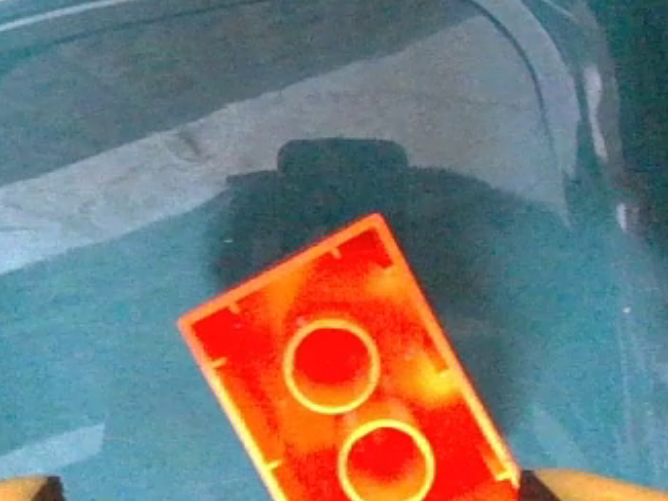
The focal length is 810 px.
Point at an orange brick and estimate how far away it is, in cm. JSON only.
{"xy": [350, 413], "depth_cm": 11.6}
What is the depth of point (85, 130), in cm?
13.2
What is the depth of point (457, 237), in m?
0.131
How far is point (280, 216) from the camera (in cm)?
13.2
